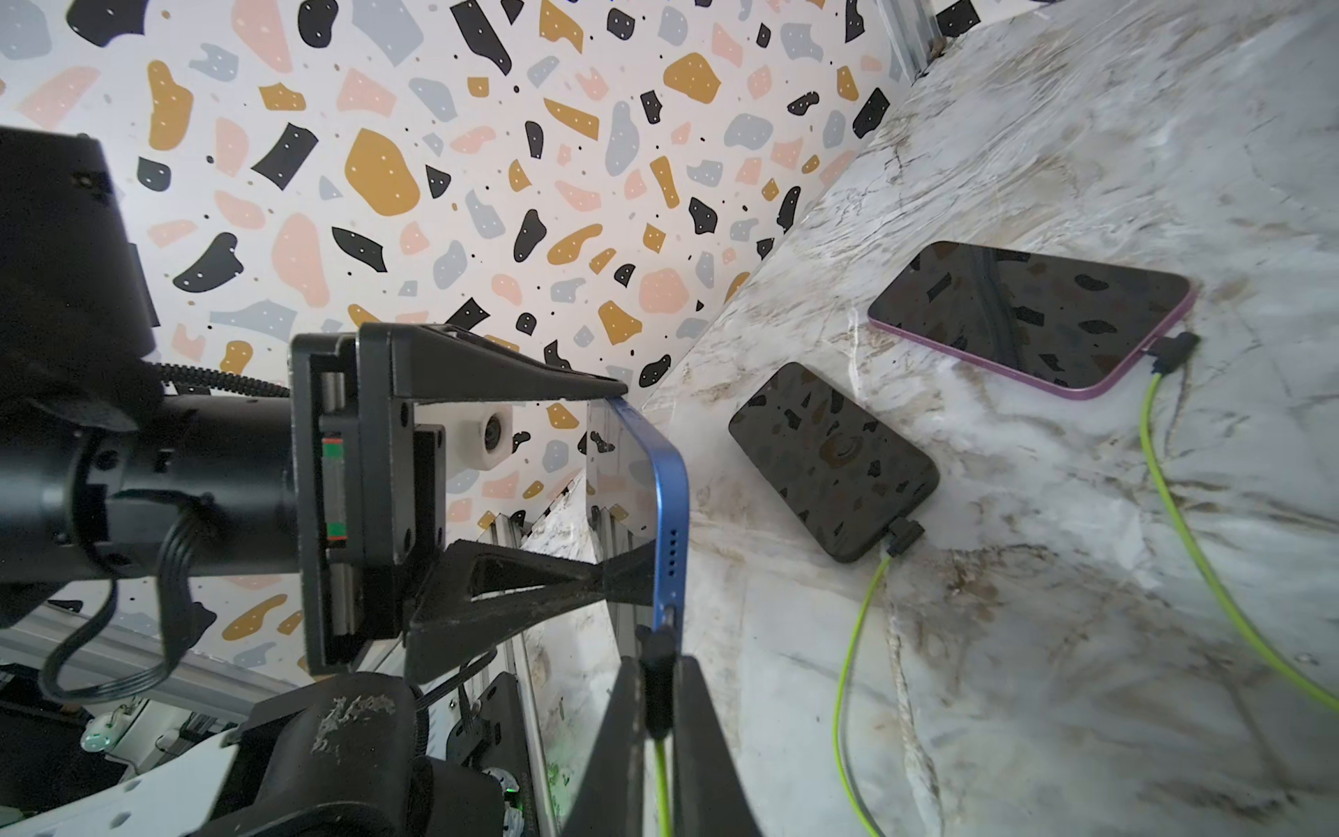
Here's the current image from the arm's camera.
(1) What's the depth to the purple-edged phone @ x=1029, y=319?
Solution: 25.1 cm
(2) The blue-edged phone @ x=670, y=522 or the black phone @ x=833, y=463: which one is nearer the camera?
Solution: the blue-edged phone
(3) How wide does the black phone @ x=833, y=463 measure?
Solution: 7.1 cm
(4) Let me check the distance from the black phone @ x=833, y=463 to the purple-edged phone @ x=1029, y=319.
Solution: 12.4 cm
